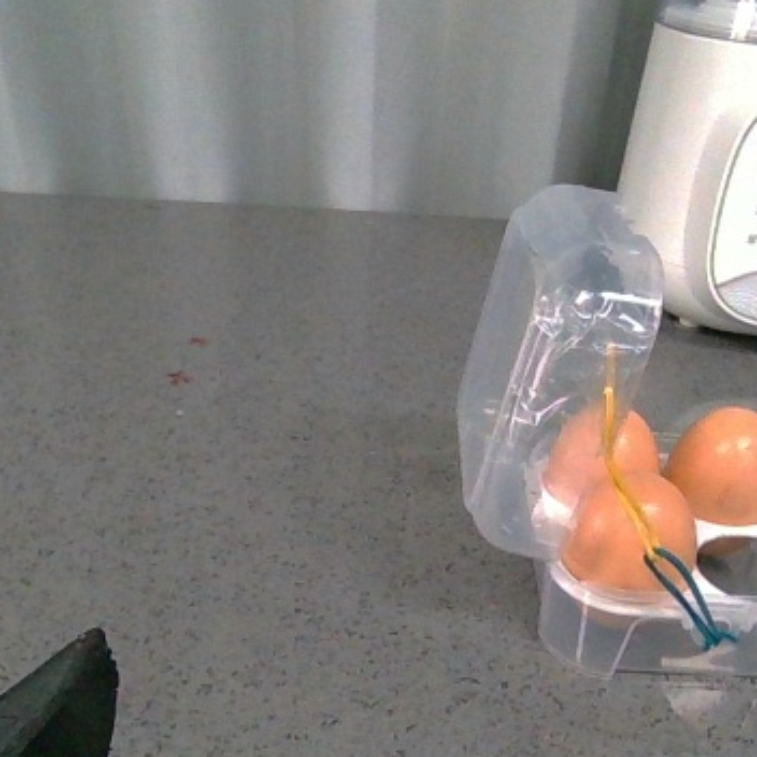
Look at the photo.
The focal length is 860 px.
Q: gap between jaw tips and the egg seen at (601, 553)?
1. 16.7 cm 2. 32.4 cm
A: 1. 16.7 cm
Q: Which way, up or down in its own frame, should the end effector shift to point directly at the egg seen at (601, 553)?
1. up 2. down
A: 2. down
